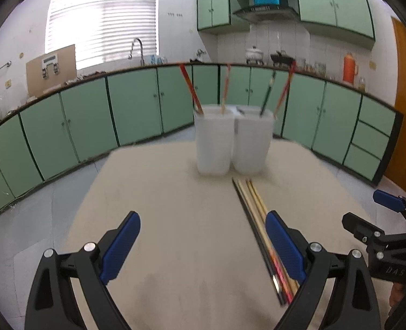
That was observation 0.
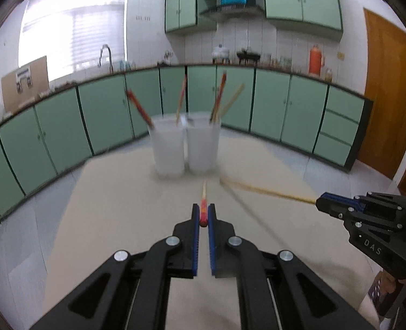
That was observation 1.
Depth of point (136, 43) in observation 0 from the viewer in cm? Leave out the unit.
150.0
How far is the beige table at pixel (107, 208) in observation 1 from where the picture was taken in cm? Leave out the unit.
28.8
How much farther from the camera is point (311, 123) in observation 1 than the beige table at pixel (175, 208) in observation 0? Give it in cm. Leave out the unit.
102.8
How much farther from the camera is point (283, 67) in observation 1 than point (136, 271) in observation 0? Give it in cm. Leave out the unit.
110.8
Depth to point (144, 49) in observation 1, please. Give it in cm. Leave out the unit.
182.7
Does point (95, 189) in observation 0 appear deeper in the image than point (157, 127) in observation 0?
no
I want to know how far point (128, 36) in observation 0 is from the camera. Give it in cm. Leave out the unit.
140.8
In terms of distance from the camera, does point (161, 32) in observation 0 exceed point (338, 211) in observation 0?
yes
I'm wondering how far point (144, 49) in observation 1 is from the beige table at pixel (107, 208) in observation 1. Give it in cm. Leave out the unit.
239.1
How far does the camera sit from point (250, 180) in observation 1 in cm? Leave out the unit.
36.4
